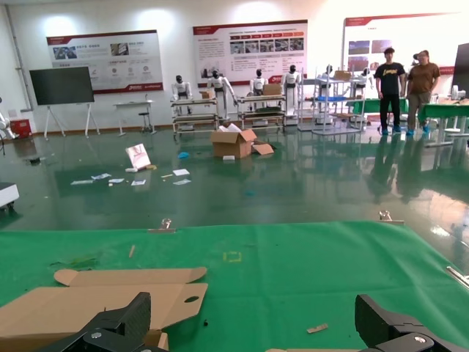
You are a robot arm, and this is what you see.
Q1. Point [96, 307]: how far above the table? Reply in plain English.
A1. Its height is 20 millimeters.

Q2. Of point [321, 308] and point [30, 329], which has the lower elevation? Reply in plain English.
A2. Point [321, 308] is lower.

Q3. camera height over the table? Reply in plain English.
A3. The camera is at 336 millimeters.

